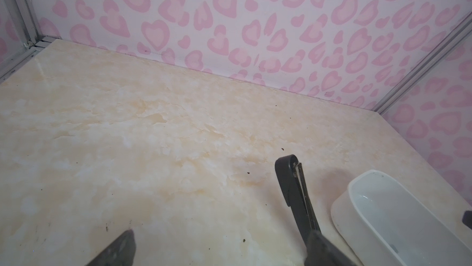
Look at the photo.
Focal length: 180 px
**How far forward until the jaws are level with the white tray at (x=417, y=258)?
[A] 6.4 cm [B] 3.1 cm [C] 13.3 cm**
[C]

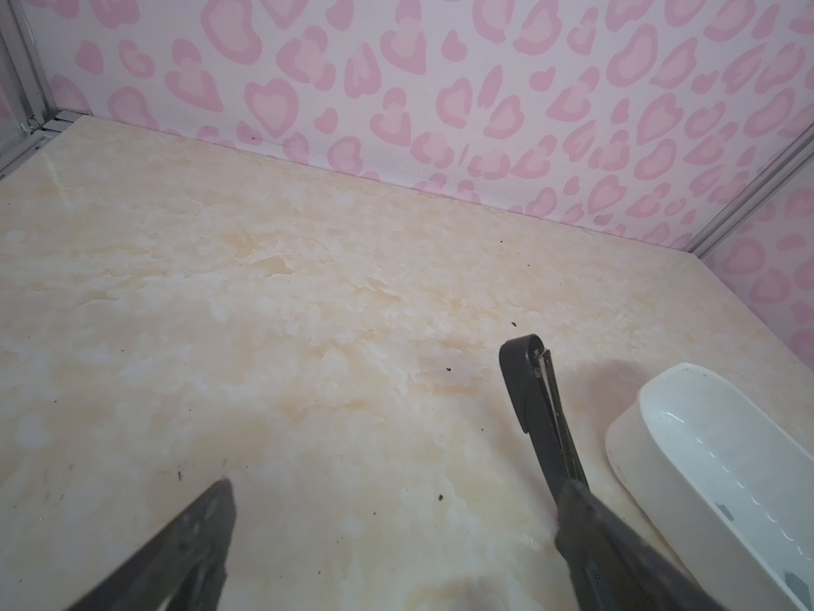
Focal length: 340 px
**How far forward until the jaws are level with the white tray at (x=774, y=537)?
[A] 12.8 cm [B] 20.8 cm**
[A]

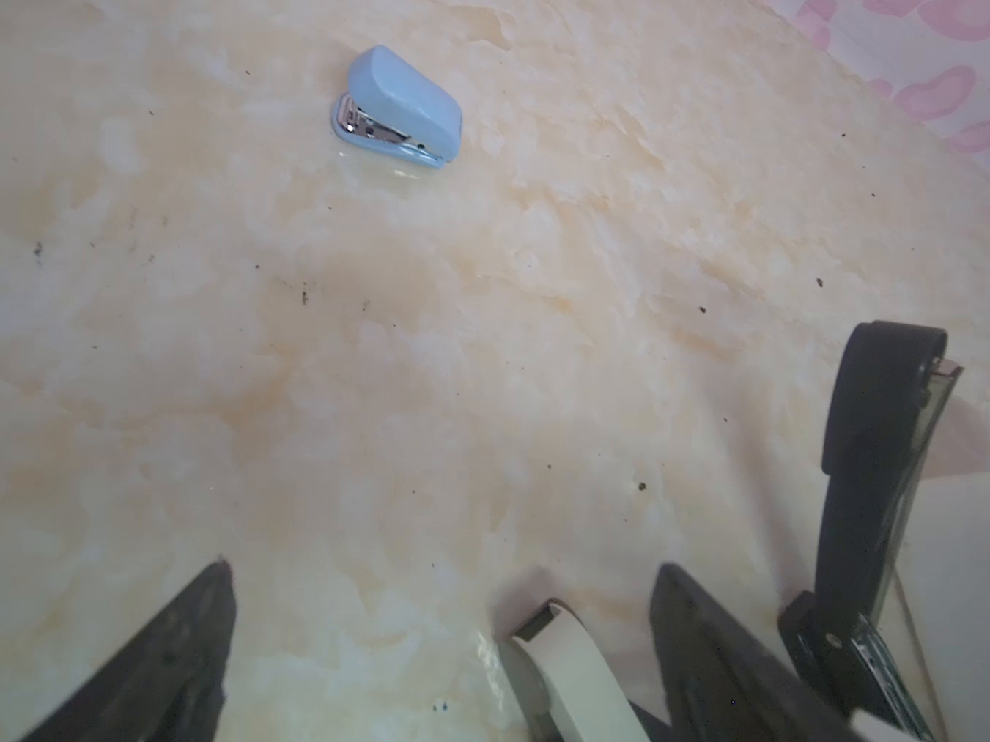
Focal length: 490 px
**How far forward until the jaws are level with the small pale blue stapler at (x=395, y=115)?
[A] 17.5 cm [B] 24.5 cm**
[A]

